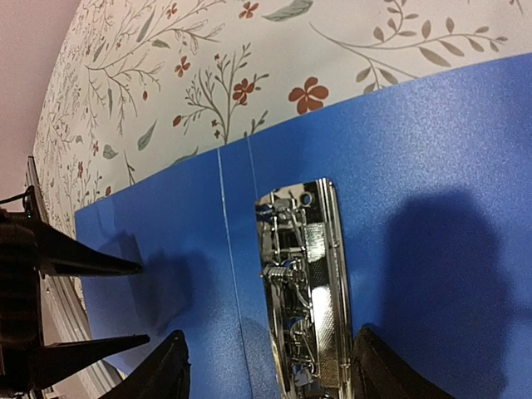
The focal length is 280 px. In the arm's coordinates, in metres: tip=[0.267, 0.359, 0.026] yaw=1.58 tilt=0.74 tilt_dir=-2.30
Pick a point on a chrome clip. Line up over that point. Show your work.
Chrome clip: pixel (303, 274)
Going straight down, the gripper lands at: (288, 332)
Error right in the picture ≈ 0.005 m
Error up in the picture ≈ 0.025 m
Picture right, in the arm's axes = (cos(yaw), sin(yaw)) = (cos(1.58), sin(1.58)) = (-0.009, 1.000)
Picture up, in the arm's axes = (-sin(yaw), cos(yaw)) = (-1.000, -0.009)
Move = error right * picture right + error up * picture up = 0.005 * (-0.009, 1.000) + 0.025 * (-1.000, -0.009) = (-0.025, 0.005) m
Goal = tip + move = (0.267, 0.359) + (-0.025, 0.005) = (0.242, 0.364) m
Distance to move = sqrt((-0.025)^2 + 0.005^2) = 0.025 m
Lined up before the move (within 0.02 m)? 0.025 >= 0.02, so no
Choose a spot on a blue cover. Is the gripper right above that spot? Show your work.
Blue cover: pixel (426, 158)
Going straight down, the gripper lands at: (288, 332)
Error right in the picture ≈ 0.050 m
Error up in the picture ≈ 0.065 m
Picture right, in the arm's axes = (cos(yaw), sin(yaw)) = (cos(1.58), sin(1.58)) = (-0.009, 1.000)
Picture up, in the arm's axes = (-sin(yaw), cos(yaw)) = (-1.000, -0.009)
Move = error right * picture right + error up * picture up = 0.050 * (-0.009, 1.000) + 0.065 * (-1.000, -0.009) = (-0.065, 0.049) m
Goal = tip + move = (0.267, 0.359) + (-0.065, 0.049) = (0.202, 0.408) m
Distance to move = sqrt((-0.065)^2 + 0.049^2) = 0.081 m
Lined up (within 0.02 m)? 0.081 >= 0.02, so no
